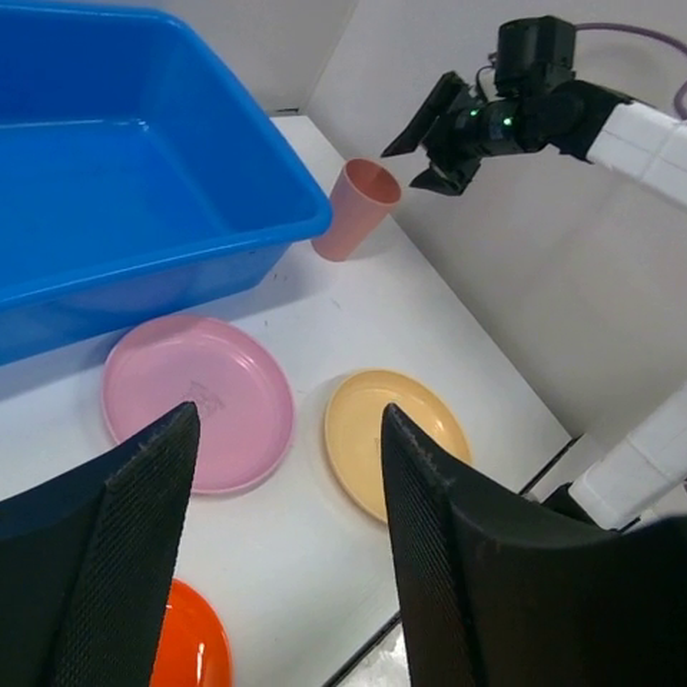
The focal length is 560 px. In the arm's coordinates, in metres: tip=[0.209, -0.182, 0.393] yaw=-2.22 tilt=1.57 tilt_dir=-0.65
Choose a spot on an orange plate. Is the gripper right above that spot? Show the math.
Orange plate: at (192, 654)
Spot straight below the gripper: (81, 658)
Error right in the picture ≈ 0.083 m
Error up in the picture ≈ 0.009 m
Picture right, in the arm's axes = (cos(yaw), sin(yaw)) = (cos(-2.22), sin(-2.22)) = (-0.605, -0.797)
Picture up, in the arm's axes = (-sin(yaw), cos(yaw)) = (0.797, -0.605)
Move = error right · picture right + error up · picture up = 0.083 · (-0.605, -0.797) + 0.009 · (0.797, -0.605) = (-0.043, -0.072) m
Goal = tip + move = (0.209, -0.182) + (-0.043, -0.072) = (0.166, -0.254) m
Distance to move = √((-0.043)² + (-0.072)²) = 0.084 m
Lined up (within 0.02 m)? 0.084 ≥ 0.02, so no
